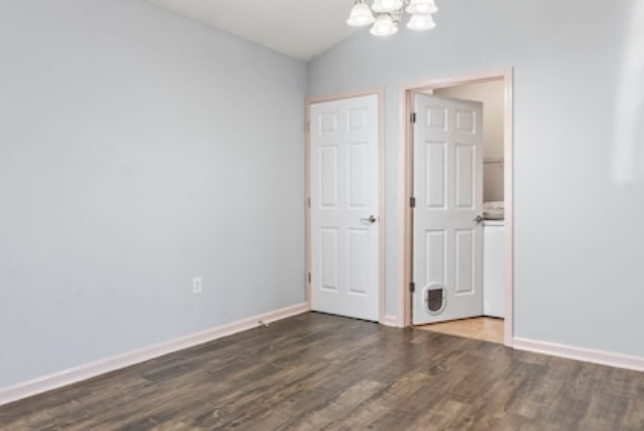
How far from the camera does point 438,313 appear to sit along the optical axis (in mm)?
4397

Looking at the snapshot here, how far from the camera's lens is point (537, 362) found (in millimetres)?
3375

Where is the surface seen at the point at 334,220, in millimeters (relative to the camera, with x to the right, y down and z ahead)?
(114, 49, 4686)

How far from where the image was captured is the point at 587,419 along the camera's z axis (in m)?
2.52

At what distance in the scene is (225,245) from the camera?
4052mm

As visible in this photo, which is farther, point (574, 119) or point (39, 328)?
point (574, 119)

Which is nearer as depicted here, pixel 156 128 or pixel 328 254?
pixel 156 128

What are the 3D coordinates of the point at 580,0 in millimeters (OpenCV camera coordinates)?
(1774, -1476, 3385)

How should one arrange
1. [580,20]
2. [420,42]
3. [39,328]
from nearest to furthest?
1. [39,328]
2. [580,20]
3. [420,42]

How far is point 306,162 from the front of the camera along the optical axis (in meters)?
4.85

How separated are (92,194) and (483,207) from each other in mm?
3626

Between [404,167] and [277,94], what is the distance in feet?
4.45

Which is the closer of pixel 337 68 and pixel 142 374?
pixel 142 374

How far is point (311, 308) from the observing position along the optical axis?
4.86 metres

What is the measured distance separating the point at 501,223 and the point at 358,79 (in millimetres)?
1855

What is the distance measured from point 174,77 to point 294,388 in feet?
7.65

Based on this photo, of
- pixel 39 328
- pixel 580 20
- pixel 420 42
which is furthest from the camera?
pixel 420 42

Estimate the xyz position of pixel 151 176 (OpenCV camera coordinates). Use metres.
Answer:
(-1.20, -0.28, 3.46)

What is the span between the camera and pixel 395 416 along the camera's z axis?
255 centimetres

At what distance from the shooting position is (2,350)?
105 inches

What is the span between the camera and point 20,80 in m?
2.72

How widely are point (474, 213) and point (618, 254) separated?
56.0 inches

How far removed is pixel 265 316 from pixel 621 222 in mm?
2868
